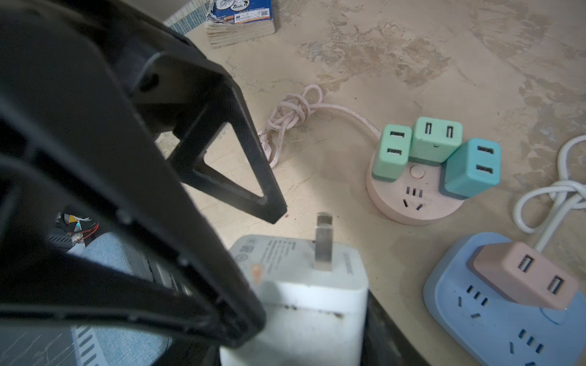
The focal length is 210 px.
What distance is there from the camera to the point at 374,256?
0.764 feet

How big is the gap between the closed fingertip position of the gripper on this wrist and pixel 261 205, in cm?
4.9

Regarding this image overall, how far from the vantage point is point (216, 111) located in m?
0.112

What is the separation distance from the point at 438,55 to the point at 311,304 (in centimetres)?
39.6

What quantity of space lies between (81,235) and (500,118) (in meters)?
0.582

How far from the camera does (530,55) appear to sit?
288 millimetres

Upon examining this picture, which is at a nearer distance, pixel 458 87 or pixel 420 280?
pixel 420 280

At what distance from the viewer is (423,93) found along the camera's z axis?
0.970 ft

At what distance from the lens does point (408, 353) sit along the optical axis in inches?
2.33

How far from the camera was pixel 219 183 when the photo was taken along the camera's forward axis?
122mm

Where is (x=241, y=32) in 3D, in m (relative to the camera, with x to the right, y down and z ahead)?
(-0.091, -0.263, 0.391)

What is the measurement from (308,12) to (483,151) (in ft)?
1.256

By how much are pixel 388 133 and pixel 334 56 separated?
21.7cm

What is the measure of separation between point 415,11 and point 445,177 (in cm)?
31.2

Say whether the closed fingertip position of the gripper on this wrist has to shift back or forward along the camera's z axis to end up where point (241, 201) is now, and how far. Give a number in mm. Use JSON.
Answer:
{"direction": "forward", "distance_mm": 30}

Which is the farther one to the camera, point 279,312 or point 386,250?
point 386,250

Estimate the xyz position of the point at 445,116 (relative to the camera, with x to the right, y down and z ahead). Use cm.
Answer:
(21.0, -8.1, 27.8)

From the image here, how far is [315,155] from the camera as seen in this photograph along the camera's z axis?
11.44 inches

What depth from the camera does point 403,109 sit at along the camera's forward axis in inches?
11.50

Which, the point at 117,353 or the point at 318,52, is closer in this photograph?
the point at 117,353

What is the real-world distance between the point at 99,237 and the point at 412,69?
0.501 metres

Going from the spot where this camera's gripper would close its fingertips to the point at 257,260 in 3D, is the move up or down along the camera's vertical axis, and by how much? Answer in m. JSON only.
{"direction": "up", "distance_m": 0.023}

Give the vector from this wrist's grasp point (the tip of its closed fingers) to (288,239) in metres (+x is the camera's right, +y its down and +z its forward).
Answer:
(0.001, -0.026, -0.001)

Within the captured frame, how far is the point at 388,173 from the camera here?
0.688 feet

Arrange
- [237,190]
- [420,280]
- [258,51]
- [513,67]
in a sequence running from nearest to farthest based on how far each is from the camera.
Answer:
1. [237,190]
2. [420,280]
3. [513,67]
4. [258,51]

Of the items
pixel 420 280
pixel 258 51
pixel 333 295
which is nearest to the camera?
pixel 333 295

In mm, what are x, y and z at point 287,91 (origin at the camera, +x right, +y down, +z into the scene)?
(-4, -139, 342)
